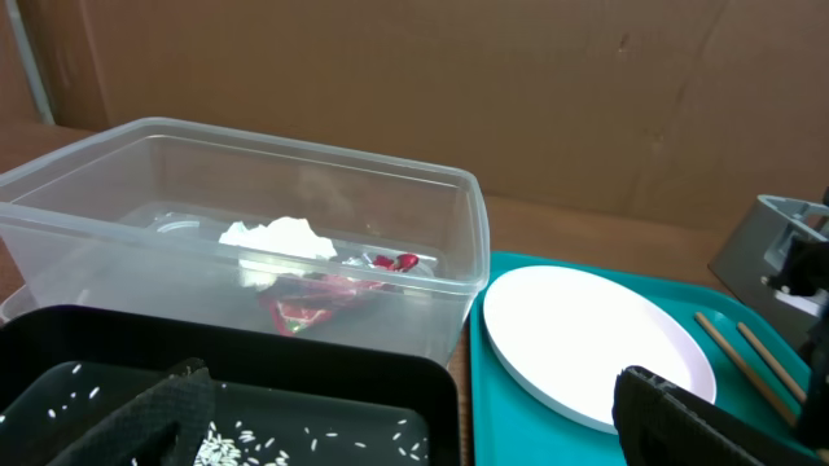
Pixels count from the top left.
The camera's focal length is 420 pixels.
the black tray @ 298,383 lateral offset: Left 77 mm
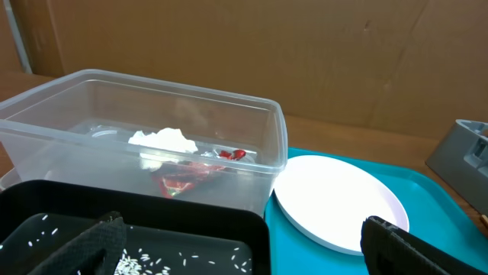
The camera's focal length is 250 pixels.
the small plate @ 331,195 lateral offset: Right 129 mm
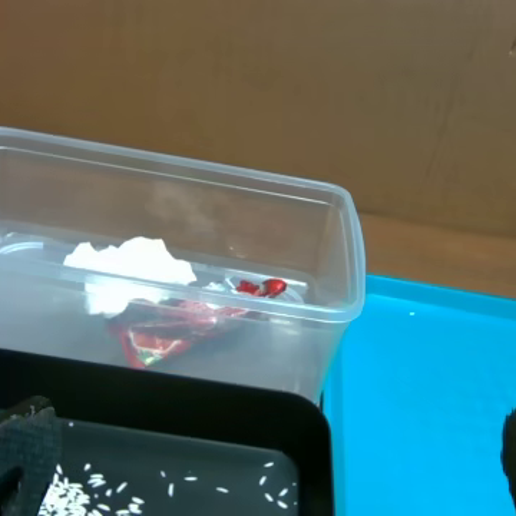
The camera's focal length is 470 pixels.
the teal tray @ 456,356 lateral offset: Right 145 mm
